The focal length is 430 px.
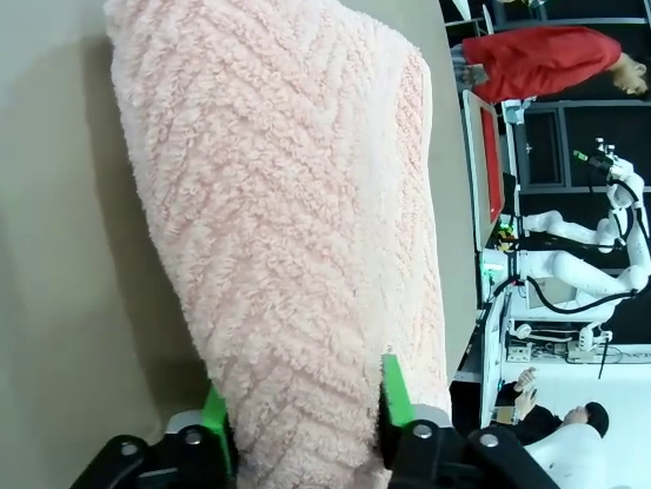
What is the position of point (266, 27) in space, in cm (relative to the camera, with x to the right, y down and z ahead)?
(-1.7, -6.3, 11.2)

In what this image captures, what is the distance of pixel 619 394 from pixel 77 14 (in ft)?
15.49

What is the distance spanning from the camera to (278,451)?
0.11m

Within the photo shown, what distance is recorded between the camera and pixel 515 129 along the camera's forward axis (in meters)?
3.85

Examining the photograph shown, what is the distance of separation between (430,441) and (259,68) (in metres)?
0.11

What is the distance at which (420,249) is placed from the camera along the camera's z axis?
0.706ft

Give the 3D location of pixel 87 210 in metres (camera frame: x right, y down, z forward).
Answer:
(-0.074, -0.011, 0.119)

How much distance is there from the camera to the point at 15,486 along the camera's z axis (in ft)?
0.28

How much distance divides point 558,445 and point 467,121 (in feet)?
3.57

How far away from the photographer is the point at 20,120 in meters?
0.10

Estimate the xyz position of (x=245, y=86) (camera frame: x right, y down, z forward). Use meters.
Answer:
(-0.021, -0.043, 0.110)

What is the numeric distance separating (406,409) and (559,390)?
4603mm

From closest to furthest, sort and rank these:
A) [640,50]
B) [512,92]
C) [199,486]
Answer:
1. [199,486]
2. [512,92]
3. [640,50]

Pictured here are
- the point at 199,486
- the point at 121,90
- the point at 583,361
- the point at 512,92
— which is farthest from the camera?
the point at 583,361

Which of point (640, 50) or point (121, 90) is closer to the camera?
point (121, 90)

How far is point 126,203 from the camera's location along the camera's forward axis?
133 mm

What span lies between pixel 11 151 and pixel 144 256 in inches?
2.33

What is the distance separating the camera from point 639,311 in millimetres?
3767

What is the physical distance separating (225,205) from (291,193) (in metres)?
0.02

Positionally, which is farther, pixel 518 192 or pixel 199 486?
pixel 518 192

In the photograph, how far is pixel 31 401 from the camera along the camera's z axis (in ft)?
0.32

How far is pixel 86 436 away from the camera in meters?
0.11

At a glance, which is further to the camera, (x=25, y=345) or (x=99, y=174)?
(x=99, y=174)
